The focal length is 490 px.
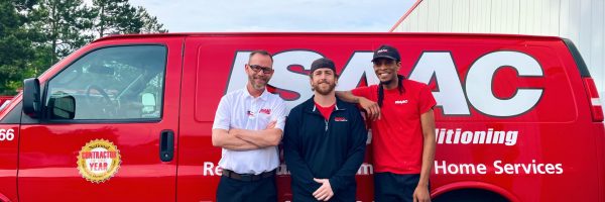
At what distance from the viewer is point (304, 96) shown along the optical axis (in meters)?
3.69

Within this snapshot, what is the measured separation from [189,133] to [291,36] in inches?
42.1

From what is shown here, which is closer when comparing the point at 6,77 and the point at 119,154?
the point at 119,154

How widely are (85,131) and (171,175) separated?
28.4 inches

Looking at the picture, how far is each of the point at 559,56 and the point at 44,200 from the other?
402 centimetres

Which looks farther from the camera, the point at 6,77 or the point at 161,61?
the point at 6,77

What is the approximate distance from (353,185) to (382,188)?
0.22m

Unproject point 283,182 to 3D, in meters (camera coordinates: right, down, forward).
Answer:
(-0.14, 0.60, 3.69)

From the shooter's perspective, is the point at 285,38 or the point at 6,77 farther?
the point at 6,77

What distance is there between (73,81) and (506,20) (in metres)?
9.01

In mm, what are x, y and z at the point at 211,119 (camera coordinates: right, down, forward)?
(-672, 137, 3646)

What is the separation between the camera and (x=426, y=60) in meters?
3.77

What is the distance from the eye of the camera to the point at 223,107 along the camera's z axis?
334 centimetres

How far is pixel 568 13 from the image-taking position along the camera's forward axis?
803cm

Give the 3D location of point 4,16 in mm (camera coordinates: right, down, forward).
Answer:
(-17642, -4985, 29297)

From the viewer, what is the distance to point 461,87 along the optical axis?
3.69 metres

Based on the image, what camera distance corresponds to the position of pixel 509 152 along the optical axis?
11.9 ft

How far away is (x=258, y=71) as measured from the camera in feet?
10.9

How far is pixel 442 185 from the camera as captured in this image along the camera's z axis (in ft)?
11.9

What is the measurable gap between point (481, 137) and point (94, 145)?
9.32ft

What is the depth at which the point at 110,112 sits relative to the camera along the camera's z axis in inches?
146
